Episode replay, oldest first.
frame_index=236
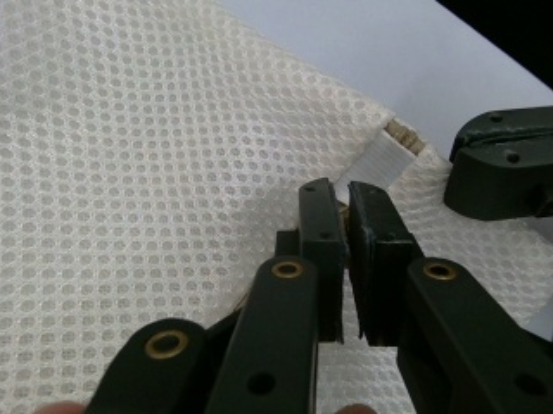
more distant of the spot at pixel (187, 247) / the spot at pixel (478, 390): The spot at pixel (187, 247).
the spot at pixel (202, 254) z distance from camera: 0.12 m.
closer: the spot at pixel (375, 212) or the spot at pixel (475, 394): The spot at pixel (475, 394).
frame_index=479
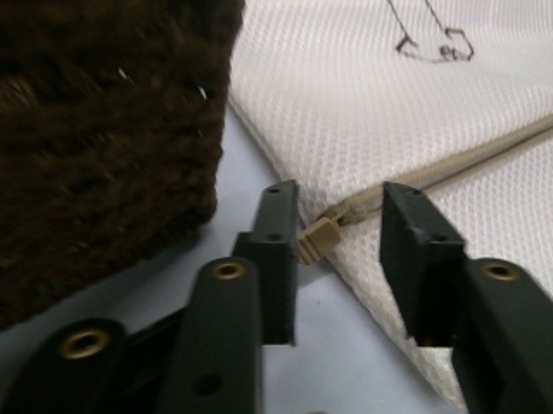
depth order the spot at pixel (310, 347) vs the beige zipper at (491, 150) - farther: The beige zipper at (491, 150).
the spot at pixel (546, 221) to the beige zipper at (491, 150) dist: 0.04 m.
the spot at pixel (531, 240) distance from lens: 0.15 m.
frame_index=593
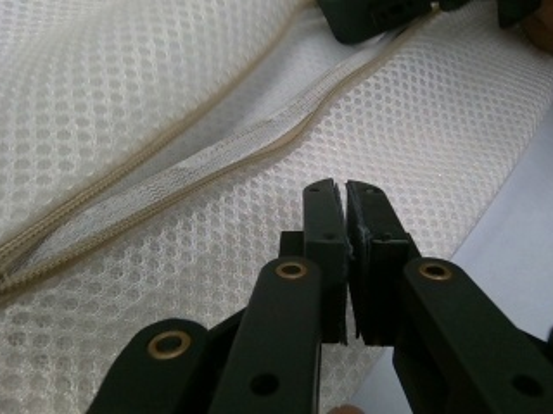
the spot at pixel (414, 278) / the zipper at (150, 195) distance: 0.07 m.
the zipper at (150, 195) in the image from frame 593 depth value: 0.10 m.
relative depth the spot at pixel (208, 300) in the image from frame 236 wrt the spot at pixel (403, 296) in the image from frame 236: 0.03 m.
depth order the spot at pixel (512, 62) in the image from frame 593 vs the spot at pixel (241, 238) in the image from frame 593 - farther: The spot at pixel (512, 62) in the image from frame 593.
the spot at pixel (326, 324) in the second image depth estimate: 0.12 m.
